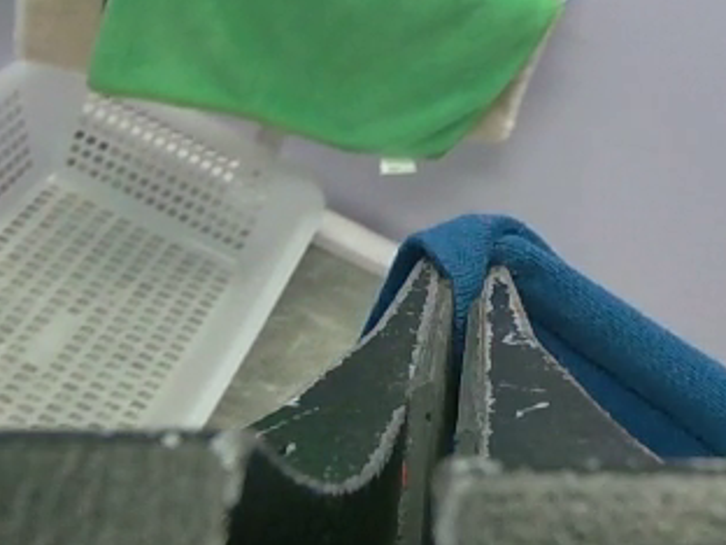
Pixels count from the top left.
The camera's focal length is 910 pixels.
1. How do point (613, 359) and point (196, 345) compare, which is closer to the camera?
Point (613, 359) is in front.
2. Let me know the depth of point (236, 52). In centimetres, please.
60.3 cm, roughly.
3. What's the camera's distance to point (671, 317)? In centimetres, please.
I'd say 82.2 cm.
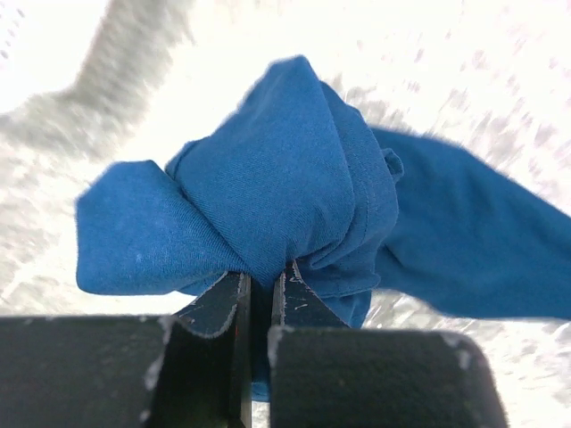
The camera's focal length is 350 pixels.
4. How do point (146, 61) and point (277, 152) compare, which is closer to the camera?
Point (277, 152) is in front.
5. Let me know the depth of point (442, 193). In centimetres, please.
28.2 cm, roughly.
6. What's the camera's distance to point (508, 61)? In centimetres, please.
I'd say 33.8 cm.
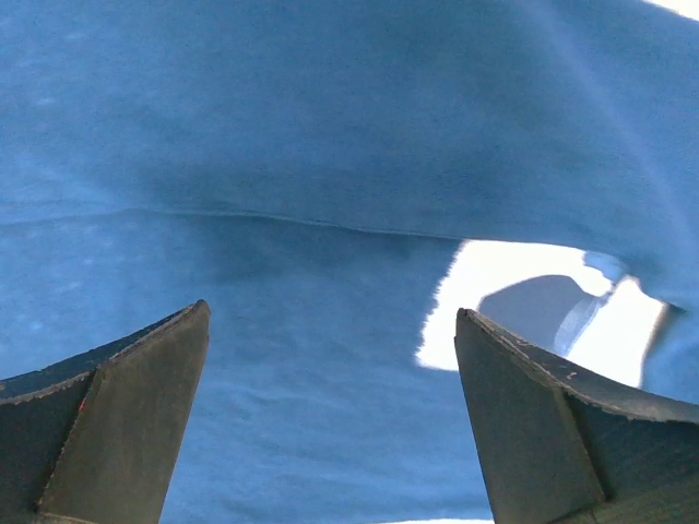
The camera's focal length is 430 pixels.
7. How do point (188, 104) and point (114, 480) compare, which is closer to the camera?
Point (114, 480) is in front.
8. Let me know the depth of point (557, 419). In centimetres, please.
7.6 cm, roughly.
9. What's the camera's distance to point (577, 266)? In centimetres, please.
I'd say 21.0 cm.
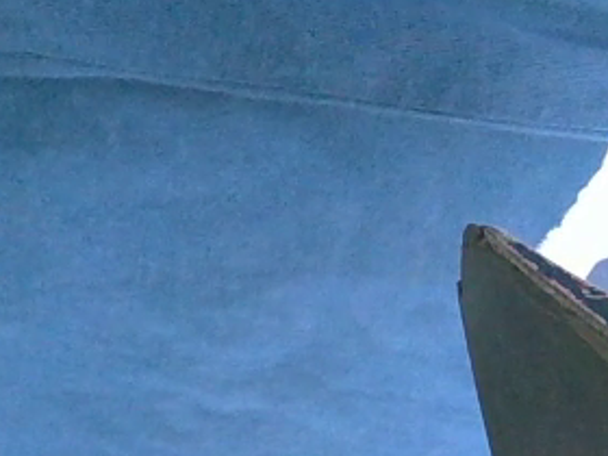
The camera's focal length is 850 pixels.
10. How do point (600, 431) and point (574, 179) compare, which is closer to the camera?
Point (600, 431) is in front.
11. Let me know the depth of point (96, 92). In centimetres, please.
17.6 cm, roughly.
12. What's the camera's distance to point (220, 55)? In centimetres, please.
I'd say 17.9 cm.
